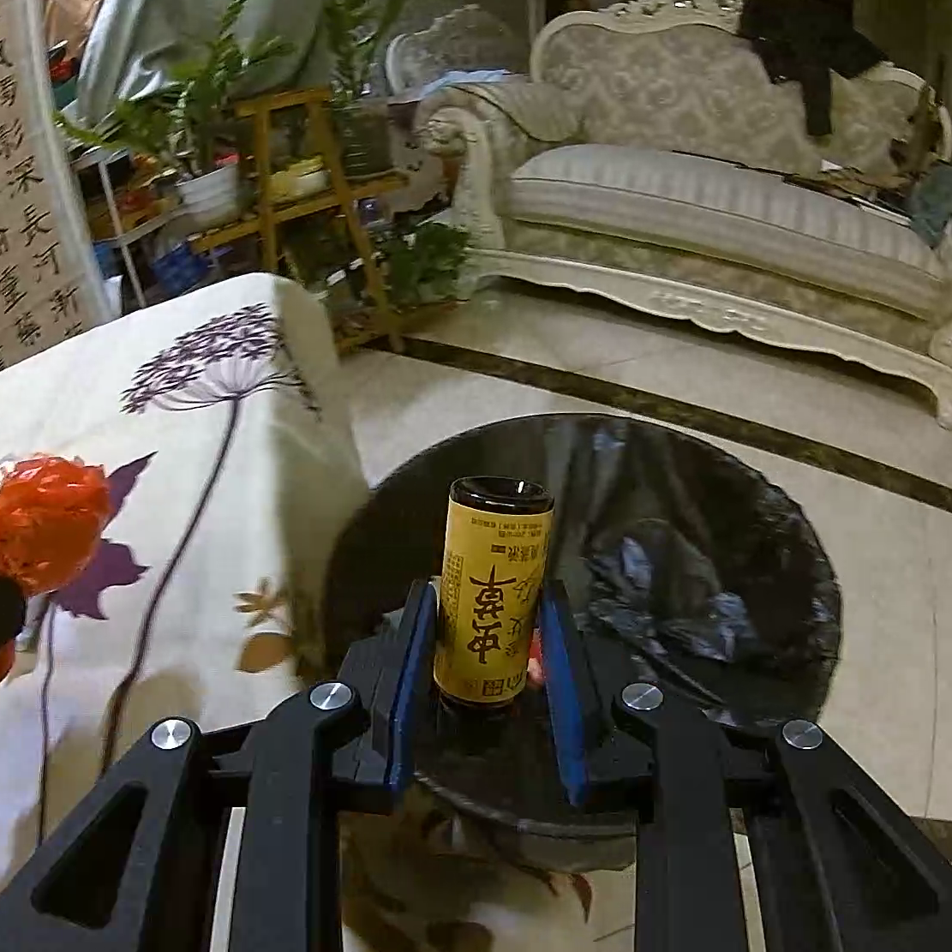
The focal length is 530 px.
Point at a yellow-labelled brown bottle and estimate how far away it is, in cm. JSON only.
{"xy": [492, 590], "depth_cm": 10.8}
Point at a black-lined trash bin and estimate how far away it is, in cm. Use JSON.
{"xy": [702, 590], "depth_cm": 32.3}
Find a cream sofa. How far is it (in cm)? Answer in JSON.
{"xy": [745, 213], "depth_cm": 111.1}
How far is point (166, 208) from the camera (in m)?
1.099
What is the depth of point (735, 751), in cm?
6.5
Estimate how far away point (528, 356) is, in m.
1.419
